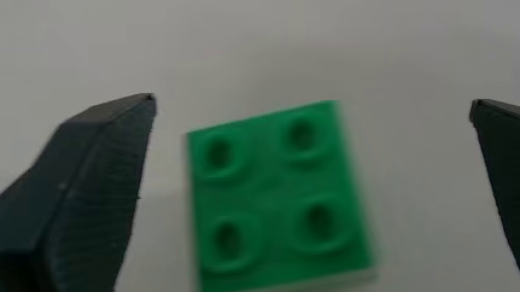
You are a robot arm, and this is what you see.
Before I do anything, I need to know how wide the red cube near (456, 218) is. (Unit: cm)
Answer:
no red cube in this image
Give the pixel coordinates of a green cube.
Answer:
(280, 198)
